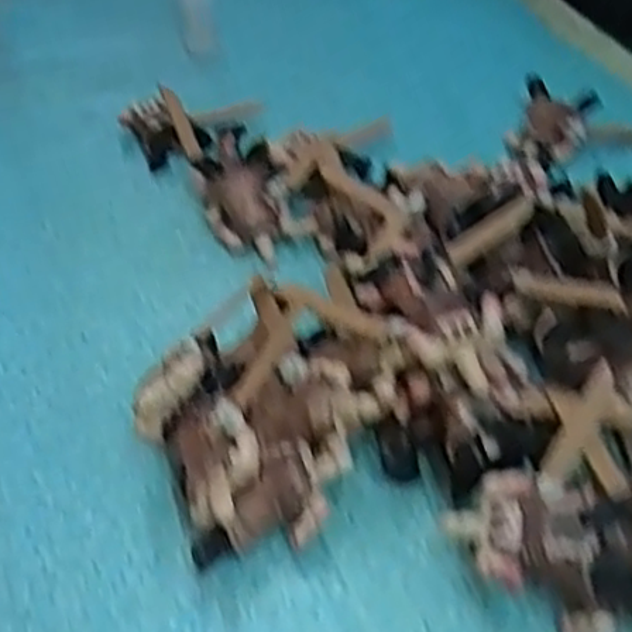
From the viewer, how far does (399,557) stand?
1.107 feet

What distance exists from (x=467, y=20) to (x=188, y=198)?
0.337 meters

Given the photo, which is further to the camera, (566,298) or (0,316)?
(0,316)

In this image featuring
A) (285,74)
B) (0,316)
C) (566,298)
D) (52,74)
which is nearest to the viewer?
(566,298)

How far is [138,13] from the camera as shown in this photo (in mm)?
603

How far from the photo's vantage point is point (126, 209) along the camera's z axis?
1.594ft

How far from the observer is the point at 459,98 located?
70.8cm

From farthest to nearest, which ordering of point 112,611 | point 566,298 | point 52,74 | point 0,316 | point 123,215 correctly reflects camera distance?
point 52,74
point 123,215
point 0,316
point 566,298
point 112,611

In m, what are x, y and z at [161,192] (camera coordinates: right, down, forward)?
(-0.082, -0.065, 0.493)

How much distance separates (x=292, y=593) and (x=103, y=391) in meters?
0.123

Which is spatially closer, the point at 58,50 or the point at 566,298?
the point at 566,298

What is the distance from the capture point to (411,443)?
1.164 feet

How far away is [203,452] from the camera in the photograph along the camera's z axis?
1.067 ft

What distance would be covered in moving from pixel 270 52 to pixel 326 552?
1.325ft

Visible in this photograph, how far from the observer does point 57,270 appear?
1.500ft

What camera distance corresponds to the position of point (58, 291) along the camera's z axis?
447 mm

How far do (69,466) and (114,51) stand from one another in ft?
1.044

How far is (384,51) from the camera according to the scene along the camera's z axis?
69.8 centimetres

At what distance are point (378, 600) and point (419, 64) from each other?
0.479 meters

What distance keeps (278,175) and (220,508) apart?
0.193 metres

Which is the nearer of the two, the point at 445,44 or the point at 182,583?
the point at 182,583

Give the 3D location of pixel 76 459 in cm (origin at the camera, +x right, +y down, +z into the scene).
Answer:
(-9.4, 5.6, 37.2)

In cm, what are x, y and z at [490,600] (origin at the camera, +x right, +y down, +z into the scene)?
(5.7, 9.2, 32.3)
